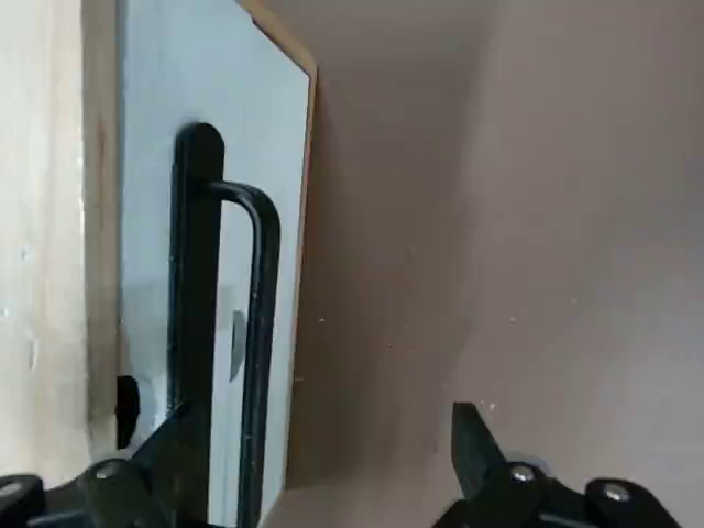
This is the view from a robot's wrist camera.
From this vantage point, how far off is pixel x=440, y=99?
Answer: approximately 28.0 cm
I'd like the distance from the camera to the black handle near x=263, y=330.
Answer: approximately 15.8 cm
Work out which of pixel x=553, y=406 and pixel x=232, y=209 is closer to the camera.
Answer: pixel x=232, y=209
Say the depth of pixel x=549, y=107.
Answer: approximately 26.7 cm
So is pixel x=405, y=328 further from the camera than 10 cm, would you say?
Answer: yes
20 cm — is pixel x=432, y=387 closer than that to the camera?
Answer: no
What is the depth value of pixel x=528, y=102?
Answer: approximately 26.9 cm
